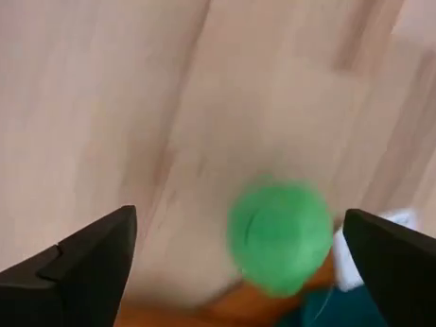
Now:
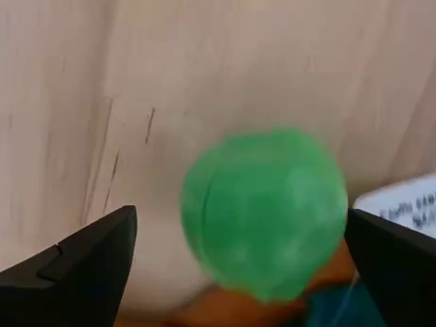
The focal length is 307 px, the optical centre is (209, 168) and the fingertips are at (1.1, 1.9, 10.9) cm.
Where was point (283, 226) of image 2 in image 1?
[292, 243]
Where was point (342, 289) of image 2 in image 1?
[326, 292]
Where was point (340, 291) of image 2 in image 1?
[325, 293]
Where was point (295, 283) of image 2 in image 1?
[296, 283]
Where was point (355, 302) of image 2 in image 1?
[334, 301]
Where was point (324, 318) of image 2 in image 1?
[313, 313]
